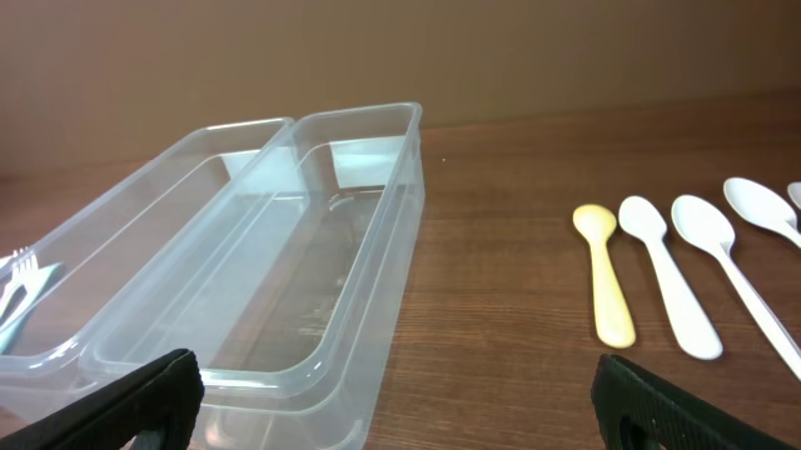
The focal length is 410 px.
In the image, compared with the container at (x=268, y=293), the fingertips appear lower.
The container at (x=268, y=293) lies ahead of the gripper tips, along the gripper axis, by 228 mm.
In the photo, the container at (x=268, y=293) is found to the left of the gripper.
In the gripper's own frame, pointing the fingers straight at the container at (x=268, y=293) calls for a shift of 115 mm left and 134 mm down.
